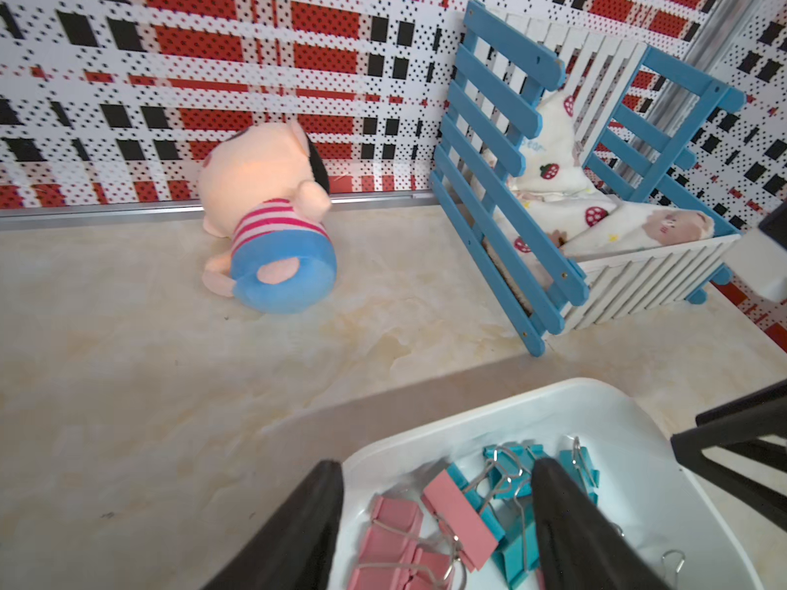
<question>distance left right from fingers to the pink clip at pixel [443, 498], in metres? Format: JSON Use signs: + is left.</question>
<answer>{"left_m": -0.006}</answer>
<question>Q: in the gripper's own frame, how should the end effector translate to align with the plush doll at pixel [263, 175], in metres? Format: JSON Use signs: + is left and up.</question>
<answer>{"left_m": 0.141, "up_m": 0.045}</answer>
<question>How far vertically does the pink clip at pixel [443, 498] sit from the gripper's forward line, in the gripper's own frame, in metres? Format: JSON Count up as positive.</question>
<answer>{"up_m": -0.117}</answer>
